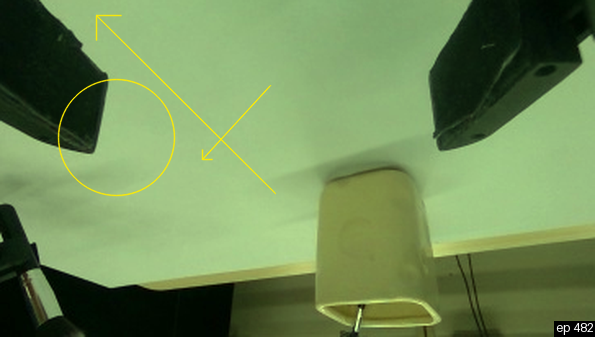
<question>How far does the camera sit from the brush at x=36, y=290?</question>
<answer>Approximately 31.4 centimetres</answer>
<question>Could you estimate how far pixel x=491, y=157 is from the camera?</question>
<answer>Approximately 27.7 centimetres</answer>
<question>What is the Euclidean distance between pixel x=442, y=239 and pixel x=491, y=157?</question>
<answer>Approximately 16.0 centimetres</answer>
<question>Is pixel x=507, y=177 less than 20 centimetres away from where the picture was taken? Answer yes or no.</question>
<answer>No</answer>
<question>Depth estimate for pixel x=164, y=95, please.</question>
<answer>Approximately 24.5 centimetres</answer>
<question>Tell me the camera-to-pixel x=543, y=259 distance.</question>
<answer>Approximately 123.5 centimetres</answer>
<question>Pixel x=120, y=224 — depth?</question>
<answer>Approximately 43.4 centimetres</answer>
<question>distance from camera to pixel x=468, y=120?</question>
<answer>Approximately 7.3 centimetres</answer>
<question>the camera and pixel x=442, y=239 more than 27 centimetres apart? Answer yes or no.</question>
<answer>Yes</answer>
